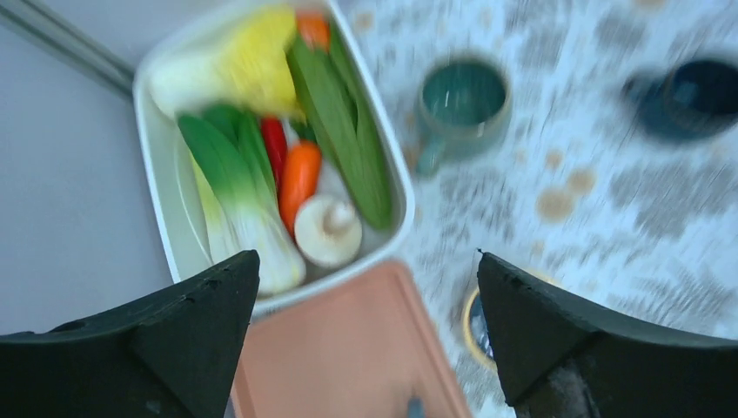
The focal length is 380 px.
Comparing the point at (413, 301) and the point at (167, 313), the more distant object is the point at (413, 301).
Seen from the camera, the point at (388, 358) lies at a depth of 404 mm.
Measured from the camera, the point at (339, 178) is 464 mm away.
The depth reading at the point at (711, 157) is 401 mm.
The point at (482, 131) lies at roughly 367 mm from the camera.
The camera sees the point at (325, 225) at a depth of 394 mm.
